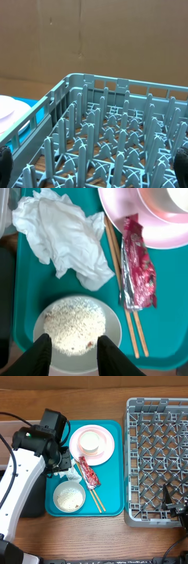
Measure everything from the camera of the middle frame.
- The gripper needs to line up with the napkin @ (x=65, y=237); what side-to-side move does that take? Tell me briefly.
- Should be 0.4 in to the left.
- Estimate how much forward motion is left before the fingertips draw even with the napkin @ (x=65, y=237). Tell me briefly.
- Roughly 4.5 in.
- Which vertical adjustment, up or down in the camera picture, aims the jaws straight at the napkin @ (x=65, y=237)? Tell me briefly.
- The answer is up.
